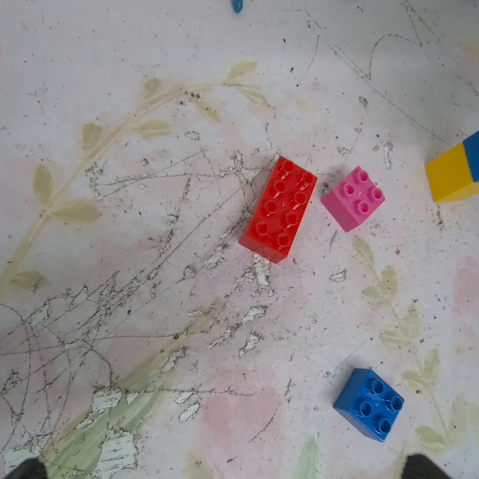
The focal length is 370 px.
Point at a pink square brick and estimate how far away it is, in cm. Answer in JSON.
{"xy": [353, 198], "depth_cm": 26.9}
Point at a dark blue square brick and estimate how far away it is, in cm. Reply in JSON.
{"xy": [368, 404], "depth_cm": 23.6}
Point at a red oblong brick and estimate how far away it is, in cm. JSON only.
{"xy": [278, 209], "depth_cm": 24.9}
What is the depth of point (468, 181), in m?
0.273
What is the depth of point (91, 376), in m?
0.224
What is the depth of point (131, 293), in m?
0.239
